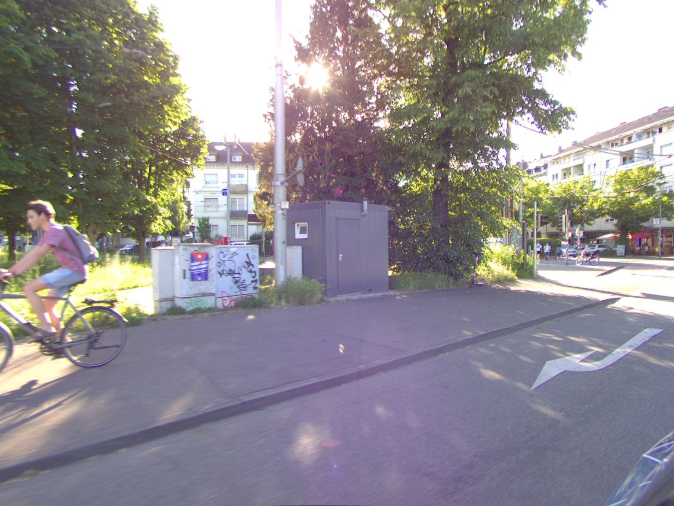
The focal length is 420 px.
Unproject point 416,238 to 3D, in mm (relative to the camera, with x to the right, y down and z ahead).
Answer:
(3050, -553, 16233)

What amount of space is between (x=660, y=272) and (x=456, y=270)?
14455 millimetres

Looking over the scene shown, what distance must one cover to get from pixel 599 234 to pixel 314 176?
242ft

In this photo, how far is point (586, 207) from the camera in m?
60.9

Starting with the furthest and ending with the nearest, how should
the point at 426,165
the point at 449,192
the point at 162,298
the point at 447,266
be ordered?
the point at 449,192 → the point at 447,266 → the point at 426,165 → the point at 162,298

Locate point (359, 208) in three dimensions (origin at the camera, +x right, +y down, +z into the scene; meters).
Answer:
(0.65, -1.25, 12.12)

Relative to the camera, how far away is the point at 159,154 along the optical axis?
27.3 metres

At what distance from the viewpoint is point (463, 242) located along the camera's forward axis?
1654cm

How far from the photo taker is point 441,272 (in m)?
14.9

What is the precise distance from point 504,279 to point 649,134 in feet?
197

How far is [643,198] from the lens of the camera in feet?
181

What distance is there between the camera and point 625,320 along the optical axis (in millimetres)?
8713

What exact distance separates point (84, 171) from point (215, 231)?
45.0m

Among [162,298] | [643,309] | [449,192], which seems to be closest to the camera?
[162,298]

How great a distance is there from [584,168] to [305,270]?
3066 inches

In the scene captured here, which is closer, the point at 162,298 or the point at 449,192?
the point at 162,298

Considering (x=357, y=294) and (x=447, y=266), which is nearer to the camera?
(x=357, y=294)

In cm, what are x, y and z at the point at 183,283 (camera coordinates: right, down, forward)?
(-321, 61, 866)

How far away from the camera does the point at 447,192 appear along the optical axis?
17025 millimetres

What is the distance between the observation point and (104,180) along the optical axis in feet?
57.1

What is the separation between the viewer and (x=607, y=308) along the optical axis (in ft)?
34.4

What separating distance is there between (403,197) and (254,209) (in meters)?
7.46

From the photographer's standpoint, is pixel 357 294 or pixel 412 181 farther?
pixel 412 181
